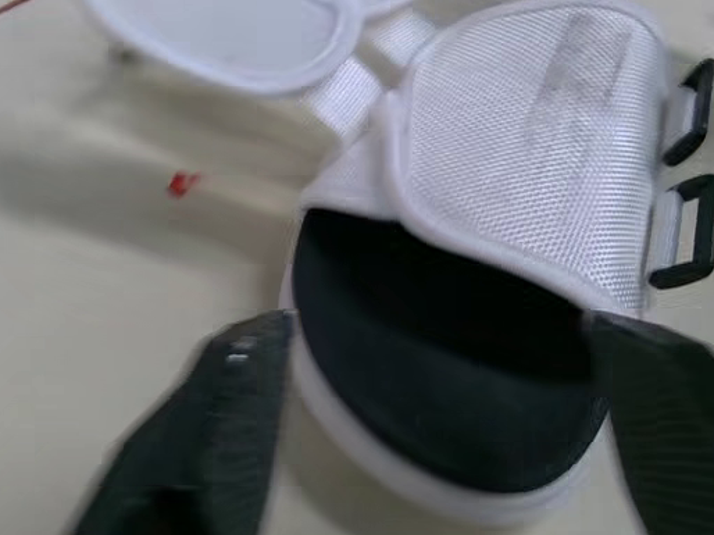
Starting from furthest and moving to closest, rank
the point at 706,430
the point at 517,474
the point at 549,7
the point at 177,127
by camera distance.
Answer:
the point at 177,127, the point at 549,7, the point at 517,474, the point at 706,430

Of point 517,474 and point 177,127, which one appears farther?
point 177,127

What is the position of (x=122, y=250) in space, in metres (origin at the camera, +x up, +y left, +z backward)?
(0.005, 0.071, -0.170)

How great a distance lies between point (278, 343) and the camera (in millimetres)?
99

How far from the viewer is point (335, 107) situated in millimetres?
158

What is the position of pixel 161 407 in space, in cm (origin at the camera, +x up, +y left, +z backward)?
(-1.8, 2.4, -6.9)

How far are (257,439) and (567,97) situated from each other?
4.65 inches

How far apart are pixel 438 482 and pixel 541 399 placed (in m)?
0.030

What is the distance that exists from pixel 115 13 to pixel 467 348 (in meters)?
0.126

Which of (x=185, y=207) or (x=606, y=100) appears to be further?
(x=185, y=207)

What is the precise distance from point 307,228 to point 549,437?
80 mm

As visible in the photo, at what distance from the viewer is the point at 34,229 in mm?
172

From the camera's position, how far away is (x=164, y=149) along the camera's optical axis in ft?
0.663

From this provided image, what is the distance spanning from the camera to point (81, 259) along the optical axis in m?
0.167

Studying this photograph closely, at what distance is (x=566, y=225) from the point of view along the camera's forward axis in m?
0.122

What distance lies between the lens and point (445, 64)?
15.8cm

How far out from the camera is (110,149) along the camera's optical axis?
20.0cm

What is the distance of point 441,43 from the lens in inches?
6.44

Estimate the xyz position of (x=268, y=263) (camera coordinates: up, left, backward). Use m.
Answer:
(0.001, 0.027, -0.171)

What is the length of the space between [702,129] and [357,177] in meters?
0.088

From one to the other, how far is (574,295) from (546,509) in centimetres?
5.2

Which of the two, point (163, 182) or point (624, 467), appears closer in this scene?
point (624, 467)

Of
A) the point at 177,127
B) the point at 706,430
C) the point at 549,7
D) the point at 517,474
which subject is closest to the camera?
the point at 706,430
